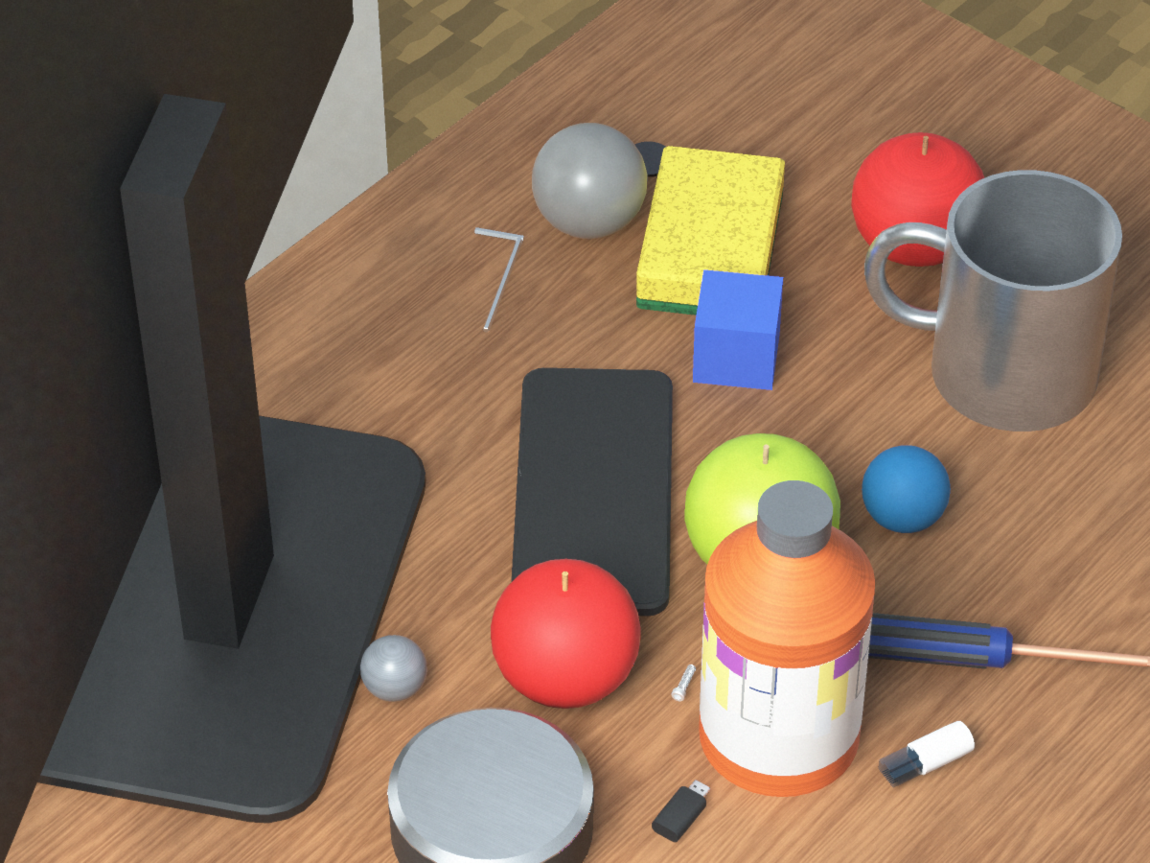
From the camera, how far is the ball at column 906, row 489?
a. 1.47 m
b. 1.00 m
a. 1.47 m
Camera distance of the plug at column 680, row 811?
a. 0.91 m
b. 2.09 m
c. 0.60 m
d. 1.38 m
d. 1.38 m
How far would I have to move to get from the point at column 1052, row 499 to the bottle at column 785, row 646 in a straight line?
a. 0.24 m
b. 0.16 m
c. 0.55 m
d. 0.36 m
a. 0.24 m
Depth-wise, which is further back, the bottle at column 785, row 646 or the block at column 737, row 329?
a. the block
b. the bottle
a. the block
